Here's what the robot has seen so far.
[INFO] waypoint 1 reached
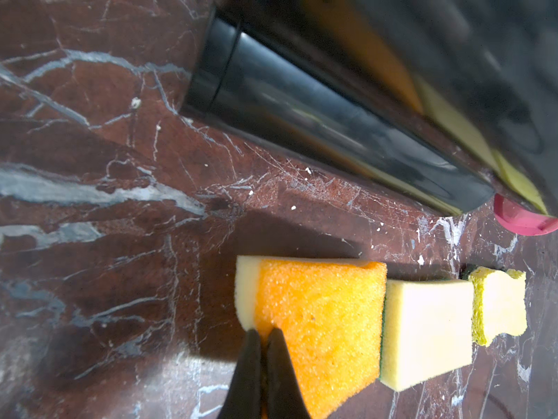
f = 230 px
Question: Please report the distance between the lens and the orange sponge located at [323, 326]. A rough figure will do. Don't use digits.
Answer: one hundred ten millimetres

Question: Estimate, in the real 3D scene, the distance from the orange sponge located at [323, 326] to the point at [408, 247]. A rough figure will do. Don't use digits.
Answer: one hundred forty-two millimetres

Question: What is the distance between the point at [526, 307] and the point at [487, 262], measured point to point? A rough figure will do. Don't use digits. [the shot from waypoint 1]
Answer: one hundred sixty-two millimetres

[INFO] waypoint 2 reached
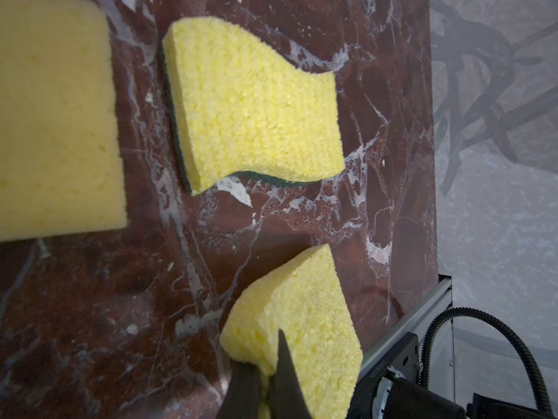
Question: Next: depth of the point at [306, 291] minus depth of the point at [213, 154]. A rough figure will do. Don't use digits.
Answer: twenty-three millimetres

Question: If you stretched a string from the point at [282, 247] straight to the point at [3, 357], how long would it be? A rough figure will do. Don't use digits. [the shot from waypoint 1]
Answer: one hundred twenty-four millimetres

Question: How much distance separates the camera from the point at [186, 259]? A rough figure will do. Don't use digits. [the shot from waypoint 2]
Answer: one hundred thirteen millimetres

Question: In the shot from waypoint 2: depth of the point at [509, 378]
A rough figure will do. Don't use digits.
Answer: four hundred twenty-three millimetres

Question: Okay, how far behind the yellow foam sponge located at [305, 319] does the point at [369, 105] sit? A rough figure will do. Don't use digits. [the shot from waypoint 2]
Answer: one hundred thirty-eight millimetres

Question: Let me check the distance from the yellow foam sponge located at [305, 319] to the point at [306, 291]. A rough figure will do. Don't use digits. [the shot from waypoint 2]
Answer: fourteen millimetres

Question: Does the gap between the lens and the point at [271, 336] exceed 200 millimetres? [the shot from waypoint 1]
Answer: no

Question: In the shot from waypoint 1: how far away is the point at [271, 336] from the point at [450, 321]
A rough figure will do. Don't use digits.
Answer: one hundred ninety-five millimetres

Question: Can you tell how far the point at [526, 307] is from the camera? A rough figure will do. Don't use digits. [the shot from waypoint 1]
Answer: three hundred eighty-one millimetres

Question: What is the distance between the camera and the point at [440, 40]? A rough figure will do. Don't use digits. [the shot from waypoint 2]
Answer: four hundred sixty-one millimetres

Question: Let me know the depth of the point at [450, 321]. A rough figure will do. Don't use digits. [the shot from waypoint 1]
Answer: two hundred nine millimetres

